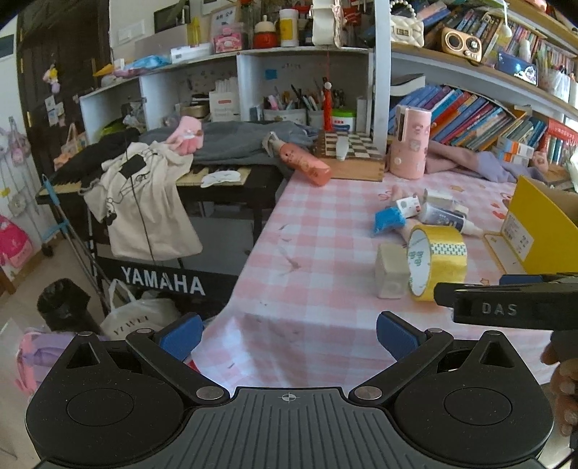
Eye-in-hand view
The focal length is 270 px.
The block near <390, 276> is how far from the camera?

26.8 centimetres

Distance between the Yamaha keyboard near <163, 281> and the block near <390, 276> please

88.1 centimetres

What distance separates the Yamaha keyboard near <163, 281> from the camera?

92.5 centimetres

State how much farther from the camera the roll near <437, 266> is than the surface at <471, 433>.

19.5 centimetres

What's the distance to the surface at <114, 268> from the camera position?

94.1 centimetres

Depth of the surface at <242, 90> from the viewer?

73.6 centimetres

